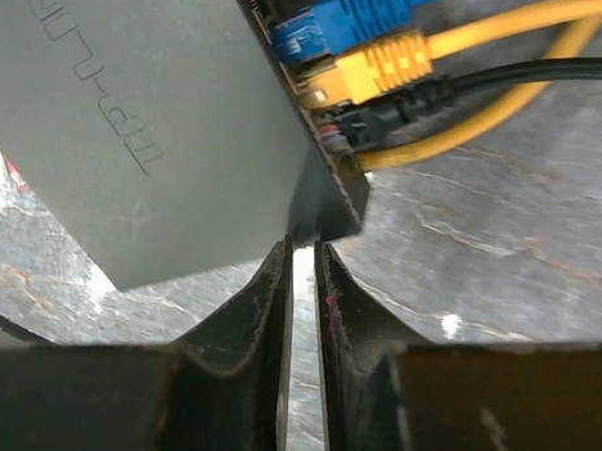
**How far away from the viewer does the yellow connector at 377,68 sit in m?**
0.126

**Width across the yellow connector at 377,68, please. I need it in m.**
0.013

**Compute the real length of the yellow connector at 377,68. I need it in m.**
0.034

